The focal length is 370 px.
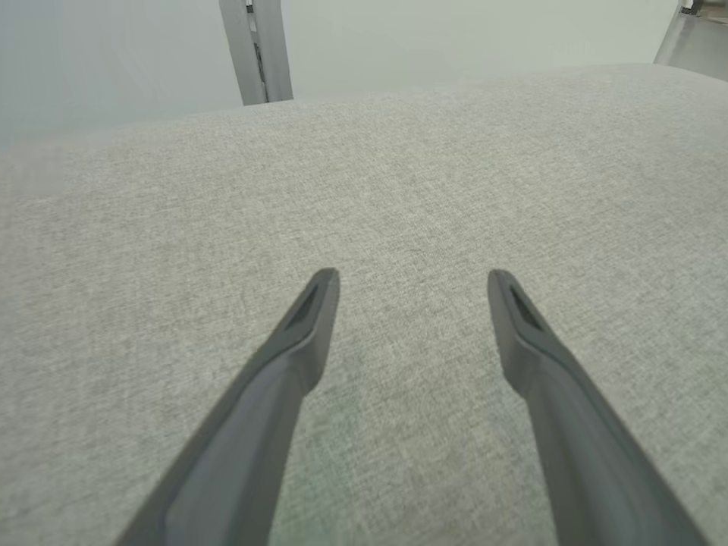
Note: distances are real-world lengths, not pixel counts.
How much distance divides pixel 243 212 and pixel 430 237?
0.289 ft

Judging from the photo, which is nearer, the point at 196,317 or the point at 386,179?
the point at 196,317

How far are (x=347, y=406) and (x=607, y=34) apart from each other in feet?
3.258

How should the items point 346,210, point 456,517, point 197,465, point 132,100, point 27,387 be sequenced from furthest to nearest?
point 132,100
point 346,210
point 27,387
point 456,517
point 197,465

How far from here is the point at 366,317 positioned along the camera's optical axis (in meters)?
0.137

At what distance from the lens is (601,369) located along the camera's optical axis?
121mm

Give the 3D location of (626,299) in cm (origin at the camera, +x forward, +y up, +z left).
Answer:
(14.1, -1.1, -10.8)

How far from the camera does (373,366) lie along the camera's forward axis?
12.3 cm

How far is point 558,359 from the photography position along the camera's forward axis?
70 mm

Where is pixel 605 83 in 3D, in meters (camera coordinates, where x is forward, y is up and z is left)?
(0.354, 0.201, -0.254)

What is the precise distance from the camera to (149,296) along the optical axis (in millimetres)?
145

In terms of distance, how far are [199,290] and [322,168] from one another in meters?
0.098

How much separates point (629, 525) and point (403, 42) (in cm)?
68.1

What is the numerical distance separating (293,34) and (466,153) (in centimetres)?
44.0

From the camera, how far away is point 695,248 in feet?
0.537

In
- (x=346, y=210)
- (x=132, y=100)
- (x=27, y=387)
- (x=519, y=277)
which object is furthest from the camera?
(x=132, y=100)

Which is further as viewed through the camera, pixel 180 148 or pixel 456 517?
pixel 180 148

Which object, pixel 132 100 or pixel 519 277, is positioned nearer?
pixel 519 277

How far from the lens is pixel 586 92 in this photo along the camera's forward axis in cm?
32.2

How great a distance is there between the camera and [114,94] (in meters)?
0.492

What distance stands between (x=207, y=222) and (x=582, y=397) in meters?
0.163

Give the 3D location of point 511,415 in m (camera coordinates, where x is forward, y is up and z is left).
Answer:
(0.112, -0.045, -0.046)

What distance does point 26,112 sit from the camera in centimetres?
46.6
